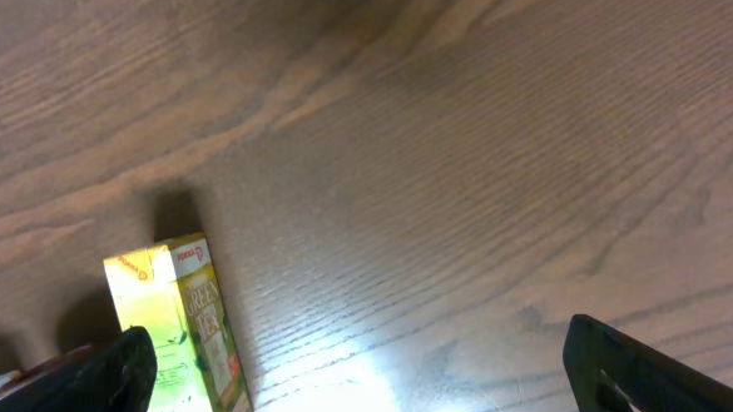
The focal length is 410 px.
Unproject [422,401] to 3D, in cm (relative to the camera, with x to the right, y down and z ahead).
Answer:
(3.8, 13.4, 27.8)

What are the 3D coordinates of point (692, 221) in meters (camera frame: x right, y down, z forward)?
(0.213, 0.010, 0.273)

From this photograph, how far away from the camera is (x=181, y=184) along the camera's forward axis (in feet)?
0.881

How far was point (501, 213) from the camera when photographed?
271 mm

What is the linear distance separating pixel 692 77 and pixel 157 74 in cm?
34.9

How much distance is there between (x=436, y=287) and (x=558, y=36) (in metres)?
0.181

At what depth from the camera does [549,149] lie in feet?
0.883

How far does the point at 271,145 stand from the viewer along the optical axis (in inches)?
10.54

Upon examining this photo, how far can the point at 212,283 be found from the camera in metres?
0.261

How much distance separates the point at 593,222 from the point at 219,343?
0.254m

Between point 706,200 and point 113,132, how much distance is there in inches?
15.56

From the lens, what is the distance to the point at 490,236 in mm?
272

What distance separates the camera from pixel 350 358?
0.276m

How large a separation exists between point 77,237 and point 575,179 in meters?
0.338

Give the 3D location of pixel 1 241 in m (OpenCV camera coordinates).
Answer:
(-0.253, 0.024, 0.269)

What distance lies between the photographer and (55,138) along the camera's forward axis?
0.266 m

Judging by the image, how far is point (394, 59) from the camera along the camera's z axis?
10.45 inches

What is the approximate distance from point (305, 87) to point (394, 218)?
10.4cm
